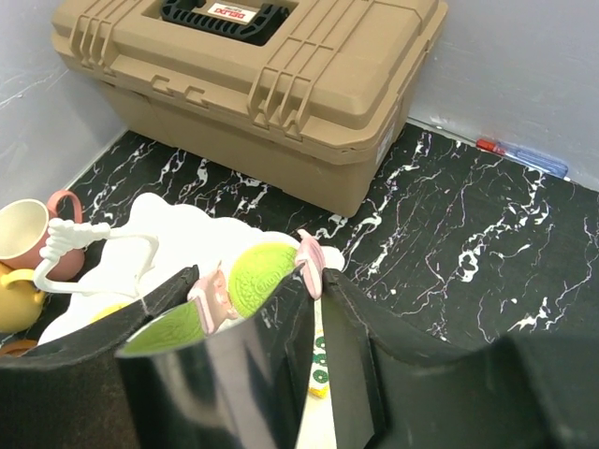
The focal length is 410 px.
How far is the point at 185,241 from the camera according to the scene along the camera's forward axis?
0.817ft

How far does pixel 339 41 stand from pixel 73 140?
483 mm

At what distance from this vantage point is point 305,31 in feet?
1.363

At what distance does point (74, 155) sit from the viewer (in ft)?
2.176

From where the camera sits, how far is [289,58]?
394 mm

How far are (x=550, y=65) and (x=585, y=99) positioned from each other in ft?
0.192

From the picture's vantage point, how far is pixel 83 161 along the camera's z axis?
67.2 centimetres

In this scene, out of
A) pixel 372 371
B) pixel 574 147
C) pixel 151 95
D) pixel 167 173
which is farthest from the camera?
pixel 167 173

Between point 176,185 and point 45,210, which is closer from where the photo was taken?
point 45,210

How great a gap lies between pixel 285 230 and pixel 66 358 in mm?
486

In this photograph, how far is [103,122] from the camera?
685 millimetres

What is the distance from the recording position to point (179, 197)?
0.593m

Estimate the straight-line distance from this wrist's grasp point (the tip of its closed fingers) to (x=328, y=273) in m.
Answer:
0.029

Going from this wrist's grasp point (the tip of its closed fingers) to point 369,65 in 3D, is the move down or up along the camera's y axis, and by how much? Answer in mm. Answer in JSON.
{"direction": "up", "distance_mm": 167}

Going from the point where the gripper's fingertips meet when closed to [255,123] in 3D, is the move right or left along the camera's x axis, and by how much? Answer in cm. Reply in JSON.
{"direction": "left", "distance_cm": 2.9}

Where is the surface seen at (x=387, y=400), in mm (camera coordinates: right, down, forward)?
(13, 26, 61)

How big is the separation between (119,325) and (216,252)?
159 millimetres

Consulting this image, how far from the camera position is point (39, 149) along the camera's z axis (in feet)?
1.989

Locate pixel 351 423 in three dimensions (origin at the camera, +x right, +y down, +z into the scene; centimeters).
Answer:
(1.1, 4.2, 8.5)

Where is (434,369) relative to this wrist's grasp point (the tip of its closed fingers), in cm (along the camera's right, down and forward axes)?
(3.0, -0.3, -10.3)

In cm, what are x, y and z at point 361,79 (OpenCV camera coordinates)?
(5.6, -13.3, 37.5)

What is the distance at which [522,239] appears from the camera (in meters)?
0.515

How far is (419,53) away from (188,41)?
243 mm

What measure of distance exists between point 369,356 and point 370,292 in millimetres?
434

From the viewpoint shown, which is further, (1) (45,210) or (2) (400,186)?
(2) (400,186)

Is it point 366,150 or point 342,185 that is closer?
point 366,150

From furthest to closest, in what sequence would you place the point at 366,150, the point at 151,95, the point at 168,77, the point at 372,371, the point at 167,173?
the point at 167,173, the point at 151,95, the point at 168,77, the point at 366,150, the point at 372,371
